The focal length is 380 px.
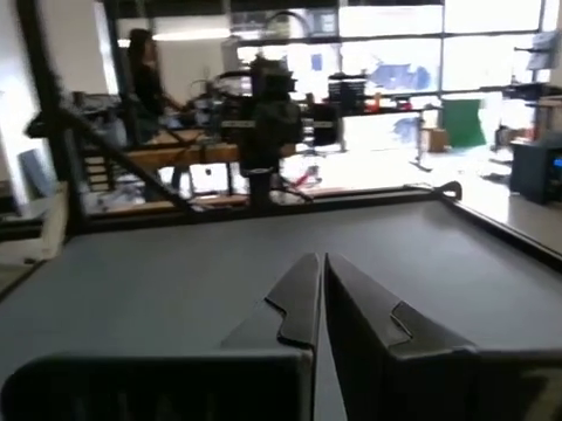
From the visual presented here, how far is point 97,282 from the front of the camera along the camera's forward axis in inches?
20.26

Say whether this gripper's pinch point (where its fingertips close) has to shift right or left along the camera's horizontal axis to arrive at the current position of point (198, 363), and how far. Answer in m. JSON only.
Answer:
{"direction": "left", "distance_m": 0.021}

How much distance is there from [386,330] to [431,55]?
4643mm

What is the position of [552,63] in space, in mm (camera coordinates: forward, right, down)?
(3441, 2497, -1354)

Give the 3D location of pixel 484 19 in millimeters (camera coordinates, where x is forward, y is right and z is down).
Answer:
(4019, 2171, -2046)

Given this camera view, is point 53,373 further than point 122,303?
No

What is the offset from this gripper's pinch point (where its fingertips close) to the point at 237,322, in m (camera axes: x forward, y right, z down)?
(0.299, -0.060, 0.099)

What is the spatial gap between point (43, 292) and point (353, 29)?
13.533 ft

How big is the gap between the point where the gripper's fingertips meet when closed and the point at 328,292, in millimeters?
15

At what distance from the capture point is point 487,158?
4.229m

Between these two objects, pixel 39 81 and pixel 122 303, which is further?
pixel 39 81

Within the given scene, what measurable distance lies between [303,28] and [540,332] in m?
4.041

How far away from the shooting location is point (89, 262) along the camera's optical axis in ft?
1.913

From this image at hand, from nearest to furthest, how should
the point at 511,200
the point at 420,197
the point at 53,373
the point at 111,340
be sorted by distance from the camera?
the point at 53,373, the point at 111,340, the point at 420,197, the point at 511,200

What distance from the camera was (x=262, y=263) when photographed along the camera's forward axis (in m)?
0.543

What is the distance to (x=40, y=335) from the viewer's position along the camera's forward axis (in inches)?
15.96

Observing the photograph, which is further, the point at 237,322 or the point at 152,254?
the point at 152,254

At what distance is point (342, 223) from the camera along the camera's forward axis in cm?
68.5

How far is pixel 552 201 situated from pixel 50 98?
3956 mm

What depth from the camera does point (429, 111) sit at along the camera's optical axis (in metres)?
4.127

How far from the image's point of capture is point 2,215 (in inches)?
28.60

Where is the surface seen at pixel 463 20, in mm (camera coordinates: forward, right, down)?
(4009, 1936, -2023)

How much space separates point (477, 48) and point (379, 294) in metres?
4.874

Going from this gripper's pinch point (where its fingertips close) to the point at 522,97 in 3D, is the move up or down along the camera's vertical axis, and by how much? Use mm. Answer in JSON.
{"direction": "up", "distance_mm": 1099}

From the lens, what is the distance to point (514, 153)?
140.09 inches

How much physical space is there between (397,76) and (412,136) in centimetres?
69.0

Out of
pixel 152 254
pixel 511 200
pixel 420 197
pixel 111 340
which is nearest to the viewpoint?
pixel 111 340
